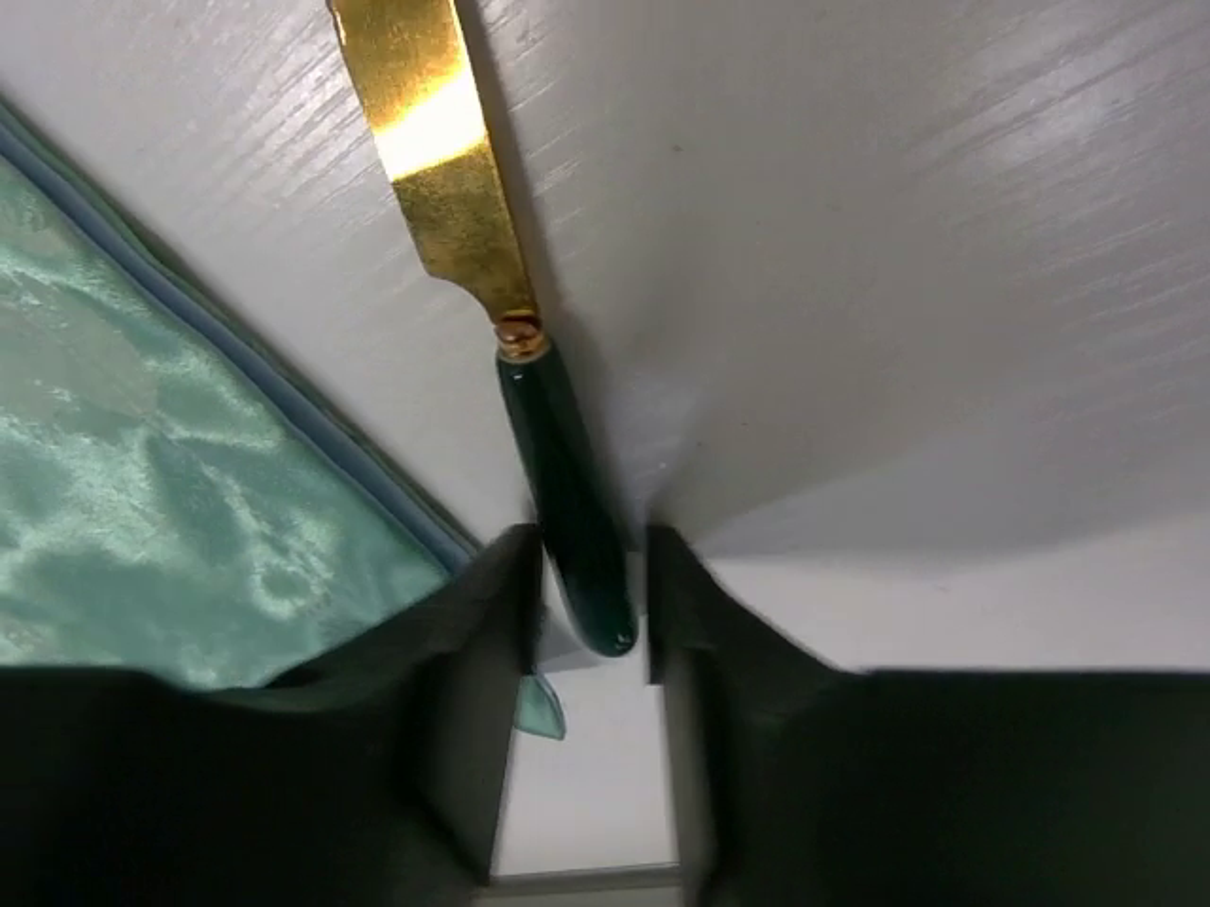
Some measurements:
Of the pair the black handle near (581,537) and the knife near (401,46), the one farther out is the black handle.
Width-wise, the black handle near (581,537) comes in at 13 millimeters.
The Euclidean distance from the black handle near (581,537) to the knife near (401,46) measures 84 millimeters.
